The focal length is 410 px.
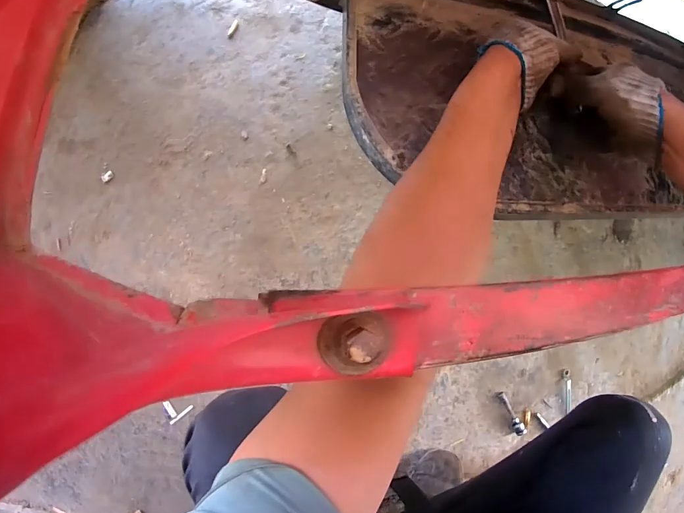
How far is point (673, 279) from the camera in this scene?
16.5 cm

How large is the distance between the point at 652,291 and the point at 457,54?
1.090 ft

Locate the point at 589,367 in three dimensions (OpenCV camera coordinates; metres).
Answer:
(0.511, 0.251, 0.723)

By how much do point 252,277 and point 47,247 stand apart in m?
0.39

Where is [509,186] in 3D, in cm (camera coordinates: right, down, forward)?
(16.9, -7.0, 38.2)

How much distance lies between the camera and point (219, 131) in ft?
2.12

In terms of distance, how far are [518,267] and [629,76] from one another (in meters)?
0.48

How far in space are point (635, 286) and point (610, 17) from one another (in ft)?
1.57

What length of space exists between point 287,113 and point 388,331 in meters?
0.60

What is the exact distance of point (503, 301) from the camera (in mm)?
136

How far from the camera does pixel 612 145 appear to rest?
0.32 metres

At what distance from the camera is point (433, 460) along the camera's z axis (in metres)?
0.64

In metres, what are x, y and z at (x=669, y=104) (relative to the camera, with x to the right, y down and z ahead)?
(0.271, -0.121, 0.238)

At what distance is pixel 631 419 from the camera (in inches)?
12.20

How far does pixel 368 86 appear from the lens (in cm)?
36.8

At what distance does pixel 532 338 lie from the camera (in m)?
0.14

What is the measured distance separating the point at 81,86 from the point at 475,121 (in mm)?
716

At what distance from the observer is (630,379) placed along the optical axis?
2.428 feet
